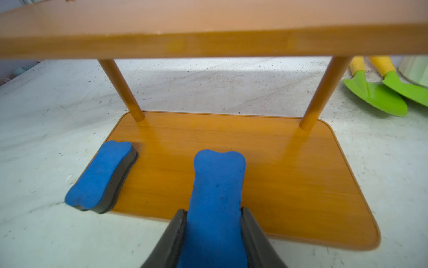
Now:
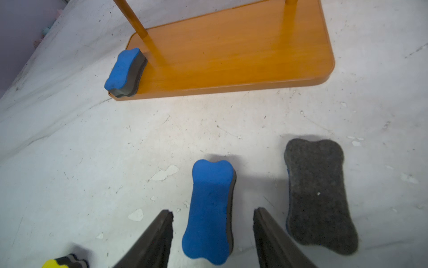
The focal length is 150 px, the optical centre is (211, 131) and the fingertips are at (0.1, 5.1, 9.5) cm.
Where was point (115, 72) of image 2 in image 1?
[89, 177]
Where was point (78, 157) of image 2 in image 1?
out of view
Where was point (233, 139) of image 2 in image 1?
out of view
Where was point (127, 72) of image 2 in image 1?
[108, 181]
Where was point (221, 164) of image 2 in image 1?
out of view
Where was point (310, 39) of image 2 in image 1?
[337, 182]
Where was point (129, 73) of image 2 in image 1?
[110, 182]
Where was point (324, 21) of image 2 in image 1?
[347, 163]
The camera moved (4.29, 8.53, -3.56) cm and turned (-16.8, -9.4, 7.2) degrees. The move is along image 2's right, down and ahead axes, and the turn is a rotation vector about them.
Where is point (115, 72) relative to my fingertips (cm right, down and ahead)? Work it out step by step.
In image 1: (89, 177)
Lens distortion: small, but non-square pixels can throw off triangulation
Depth ≈ 21.3 cm
Right of the camera ≈ -13.6 cm
Down from the camera ≈ -7.7 cm
Offset = (right, down, depth) - fingertips = (-13.6, -7.7, 21.3) - (0.1, 5.1, 9.5) = (-13.7, -12.8, 11.8) cm
Would closing now pinch that exact spot? no
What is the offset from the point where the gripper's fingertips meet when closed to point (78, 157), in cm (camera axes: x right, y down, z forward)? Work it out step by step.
In image 1: out of view, so can't triangulate
Depth ≈ 21.8 cm
Right of the camera ≈ -19.3 cm
Down from the camera ≈ 3.6 cm
Offset = (right, down, depth) - fingertips = (-19.3, 3.6, 21.8) - (0.1, 5.1, 9.5) = (-19.4, -1.5, 12.3) cm
Would closing now pinch that exact spot? no
